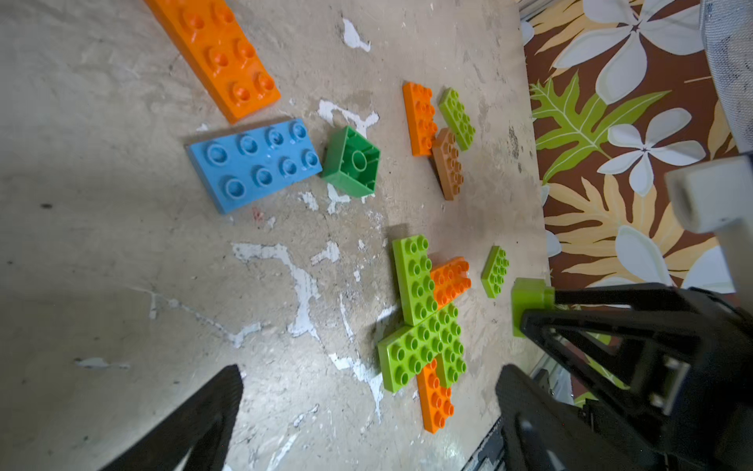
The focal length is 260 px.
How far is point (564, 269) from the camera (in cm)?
62.6
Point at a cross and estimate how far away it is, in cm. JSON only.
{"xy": [424, 326], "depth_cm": 21.2}
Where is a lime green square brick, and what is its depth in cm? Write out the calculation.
Location: (529, 301)
Edges: (511, 308), (555, 306)
Apparent span = √((555 − 511)² + (308 − 306)²) = 44 px
Real span ≈ 2.8 cm
Distance from the camera = focal length × real span ÷ apparent span = 260 × 2.8 ÷ 44 = 16.5 cm
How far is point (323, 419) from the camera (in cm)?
16.2
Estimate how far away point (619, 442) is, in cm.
30.7
